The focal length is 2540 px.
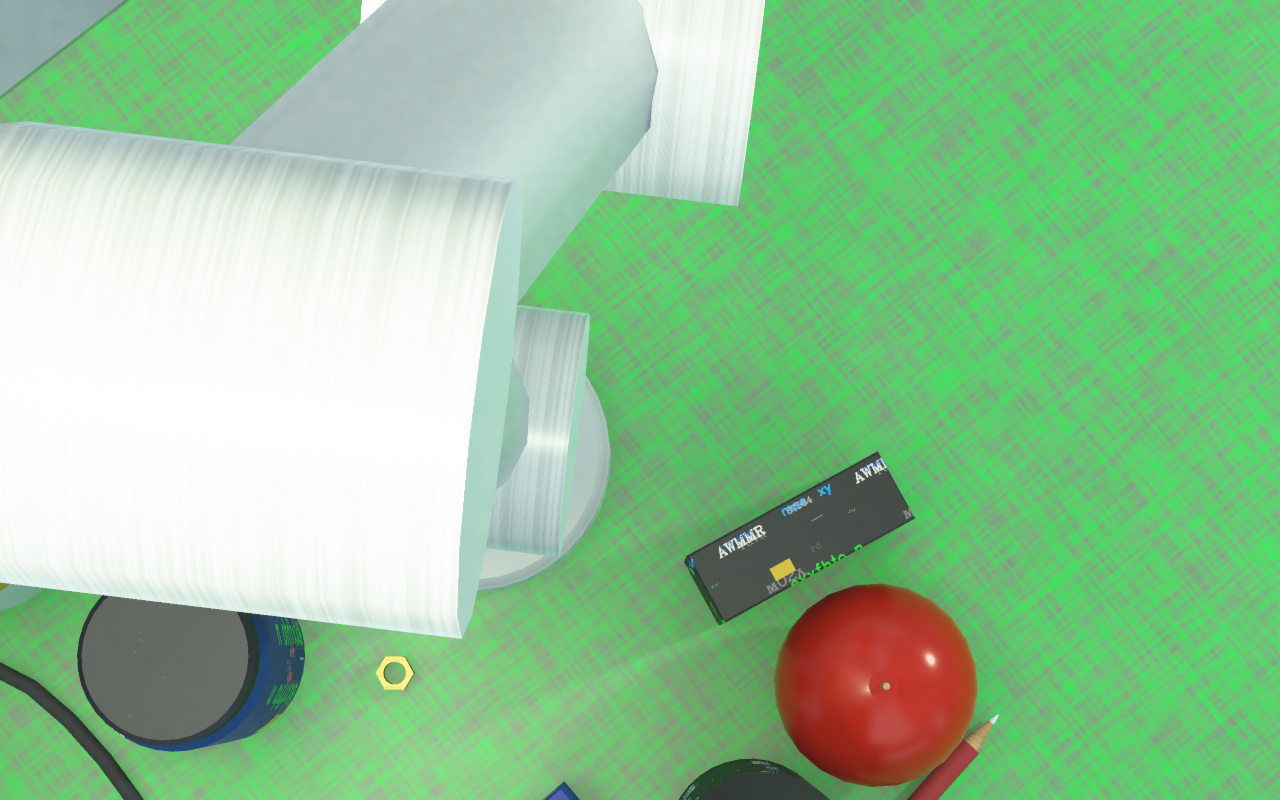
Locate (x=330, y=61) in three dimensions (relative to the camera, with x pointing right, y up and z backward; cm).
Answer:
(-6.1, 6.7, -50.0)

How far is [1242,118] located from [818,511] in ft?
0.815

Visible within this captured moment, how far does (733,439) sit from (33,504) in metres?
0.610

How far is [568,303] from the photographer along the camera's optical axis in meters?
1.012

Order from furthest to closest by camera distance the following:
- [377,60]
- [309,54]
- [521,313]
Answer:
[309,54]
[521,313]
[377,60]

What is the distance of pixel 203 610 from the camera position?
882 millimetres

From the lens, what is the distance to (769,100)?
3.346 ft

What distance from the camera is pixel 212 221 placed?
16.23 inches

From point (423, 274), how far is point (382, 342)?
0.014 meters

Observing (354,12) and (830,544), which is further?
(354,12)

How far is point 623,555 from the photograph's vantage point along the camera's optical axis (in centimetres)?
100.2

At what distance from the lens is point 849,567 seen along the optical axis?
1001mm

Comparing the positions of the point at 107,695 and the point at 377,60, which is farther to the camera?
the point at 107,695

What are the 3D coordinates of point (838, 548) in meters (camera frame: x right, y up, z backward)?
(0.073, -0.055, -0.934)

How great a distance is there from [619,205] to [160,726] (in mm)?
283

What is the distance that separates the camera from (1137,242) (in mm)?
1014

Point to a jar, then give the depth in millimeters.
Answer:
(187, 671), 880 millimeters

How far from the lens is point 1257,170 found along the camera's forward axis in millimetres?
1017
